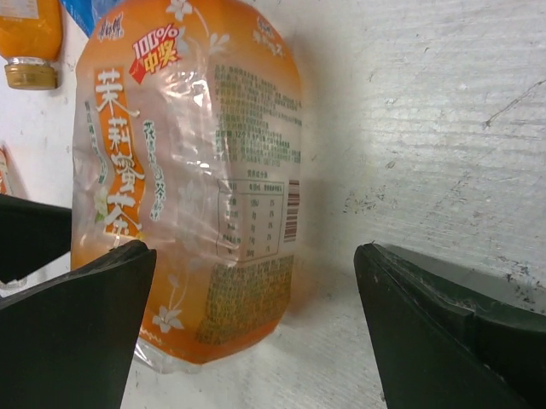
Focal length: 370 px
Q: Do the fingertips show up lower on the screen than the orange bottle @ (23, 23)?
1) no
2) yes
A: 2) yes
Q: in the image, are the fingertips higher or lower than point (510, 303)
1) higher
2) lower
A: 1) higher
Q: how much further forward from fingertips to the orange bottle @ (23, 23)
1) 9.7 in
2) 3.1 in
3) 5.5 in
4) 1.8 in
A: 1) 9.7 in
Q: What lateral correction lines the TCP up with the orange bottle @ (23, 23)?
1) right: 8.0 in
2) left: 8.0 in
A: 2) left: 8.0 in
